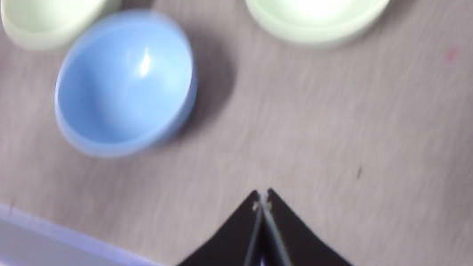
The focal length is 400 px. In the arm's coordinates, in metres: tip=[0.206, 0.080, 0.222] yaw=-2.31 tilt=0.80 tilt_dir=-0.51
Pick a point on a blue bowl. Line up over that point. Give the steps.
Blue bowl: pixel (124, 79)
Where the gripper would land: (318, 256)
Error right in the image ≈ -0.194 m
Error up in the image ≈ 0.176 m
Image right, in the arm's axes = (cos(yaw), sin(yaw)) = (cos(-2.31), sin(-2.31)) = (-0.674, -0.739)
Image up, in the arm's axes = (-sin(yaw), cos(yaw)) = (0.739, -0.674)
Move = error right * image right + error up * image up = -0.194 * (-0.674, -0.739) + 0.176 * (0.739, -0.674) = (0.261, 0.025) m
Target = tip + move = (0.206, 0.080) + (0.261, 0.025) = (0.467, 0.105) m
Distance to move = sqrt(0.261^2 + 0.025^2) = 0.262 m
Lined up already (within 0.02 m)? 0.262 >= 0.02, so no
